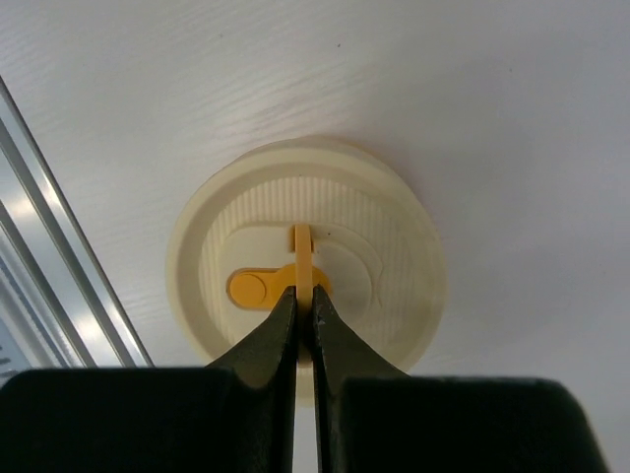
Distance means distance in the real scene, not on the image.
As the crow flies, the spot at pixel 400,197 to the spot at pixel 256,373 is 4 inches.
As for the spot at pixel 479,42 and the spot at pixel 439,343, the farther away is the spot at pixel 439,343.
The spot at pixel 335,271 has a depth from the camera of 6 inches.
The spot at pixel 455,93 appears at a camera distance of 7 inches.
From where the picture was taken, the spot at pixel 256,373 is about 3 inches away.
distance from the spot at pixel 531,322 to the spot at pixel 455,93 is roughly 5 inches
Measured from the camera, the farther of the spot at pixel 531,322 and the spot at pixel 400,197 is the spot at pixel 531,322.
